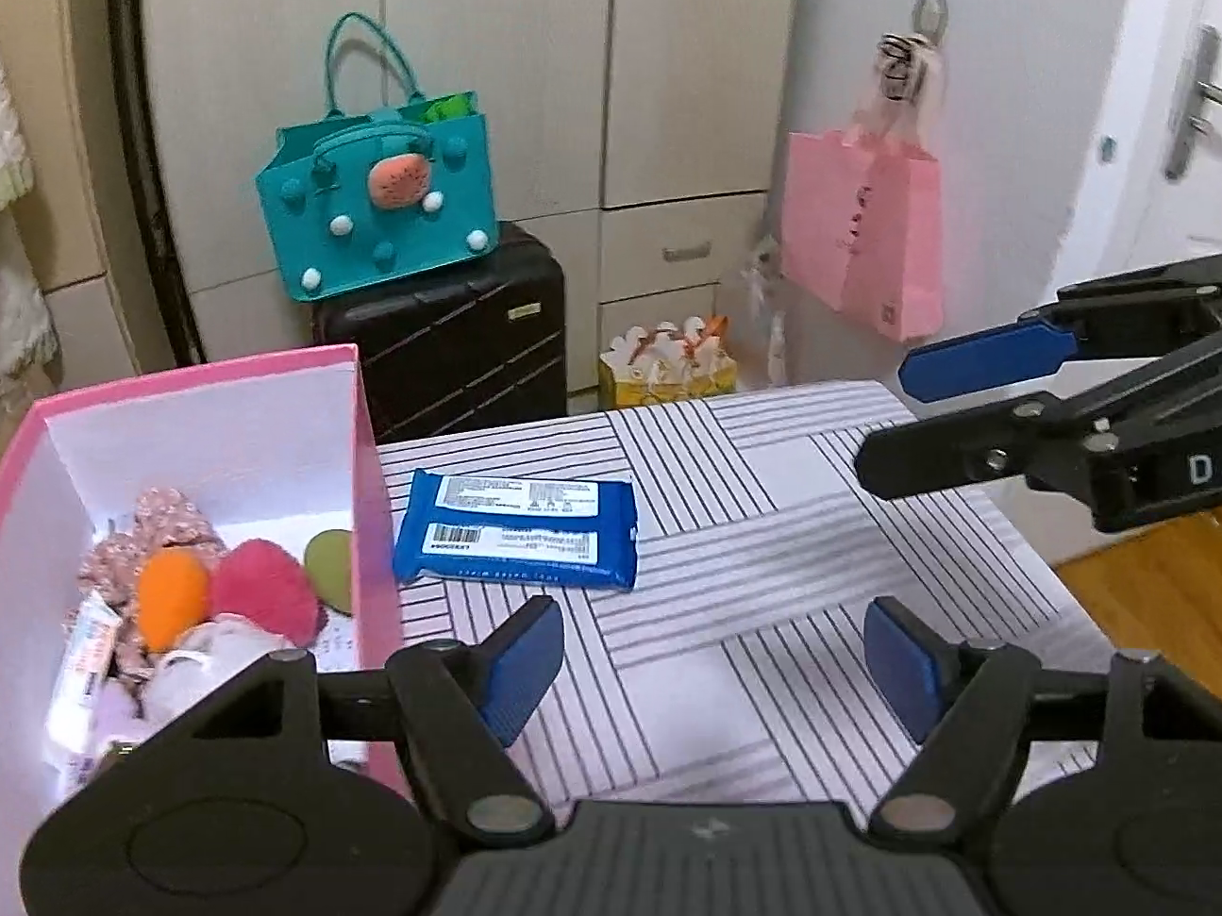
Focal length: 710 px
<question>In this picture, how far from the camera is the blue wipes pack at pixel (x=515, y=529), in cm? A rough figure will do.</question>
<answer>35 centimeters</answer>
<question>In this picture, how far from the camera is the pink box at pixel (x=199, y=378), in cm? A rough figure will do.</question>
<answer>28 centimeters</answer>
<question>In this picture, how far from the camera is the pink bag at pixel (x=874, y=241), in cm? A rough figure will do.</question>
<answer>94 centimeters</answer>
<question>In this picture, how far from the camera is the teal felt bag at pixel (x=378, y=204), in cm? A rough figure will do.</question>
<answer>73 centimeters</answer>
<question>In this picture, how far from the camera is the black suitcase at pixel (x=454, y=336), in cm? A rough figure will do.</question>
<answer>88 centimeters</answer>
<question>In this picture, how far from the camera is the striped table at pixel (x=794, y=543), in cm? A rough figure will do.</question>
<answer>39 centimeters</answer>
